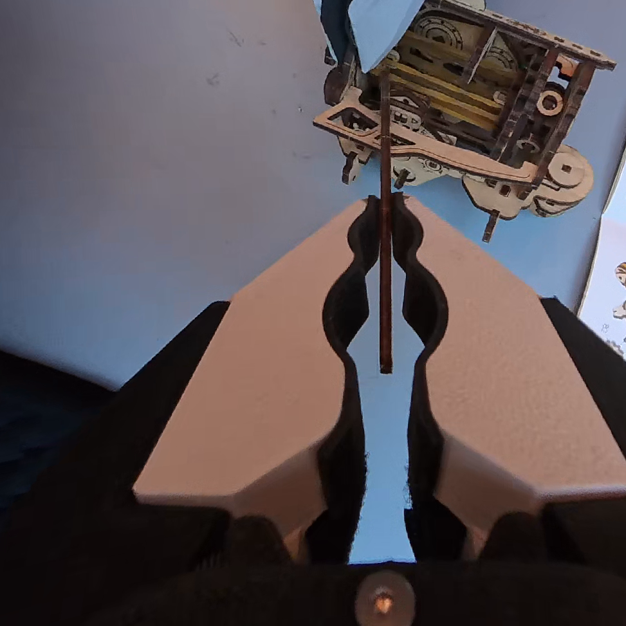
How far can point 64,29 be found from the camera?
9.29 inches

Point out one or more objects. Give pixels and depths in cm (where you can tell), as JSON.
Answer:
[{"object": "thin wooden rod", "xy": [385, 269]}, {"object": "wooden gearbox model", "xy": [471, 109], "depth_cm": 16.5}]

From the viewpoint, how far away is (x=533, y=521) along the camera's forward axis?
2.40 inches

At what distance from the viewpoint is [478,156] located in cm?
15.9

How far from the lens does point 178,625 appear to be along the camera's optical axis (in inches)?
2.20

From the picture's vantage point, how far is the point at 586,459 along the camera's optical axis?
66mm

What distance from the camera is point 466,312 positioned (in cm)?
9.0

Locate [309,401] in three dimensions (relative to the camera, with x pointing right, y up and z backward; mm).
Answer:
(0, -12, -79)

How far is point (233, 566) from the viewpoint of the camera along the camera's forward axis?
0.207 ft

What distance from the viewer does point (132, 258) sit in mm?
252

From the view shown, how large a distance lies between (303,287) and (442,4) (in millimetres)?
118

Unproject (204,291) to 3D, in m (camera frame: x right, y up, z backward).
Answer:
(-0.047, 0.012, -0.251)
